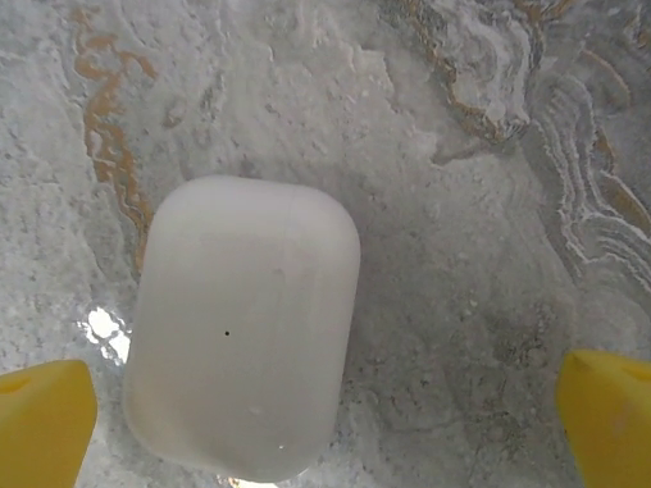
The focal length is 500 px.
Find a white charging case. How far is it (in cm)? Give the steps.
Pixel: (233, 374)
Edges: (218, 471), (264, 180)
Span in pixels = √((264 − 218)² + (471 − 180)²) = 295 px
Physical span ≈ 5.7 cm
Depth = focal length × physical span ÷ span in pixels = 500 × 5.7 ÷ 295 = 9.7 cm
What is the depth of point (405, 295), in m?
0.113
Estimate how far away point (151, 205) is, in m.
0.119
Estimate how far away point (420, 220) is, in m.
0.114
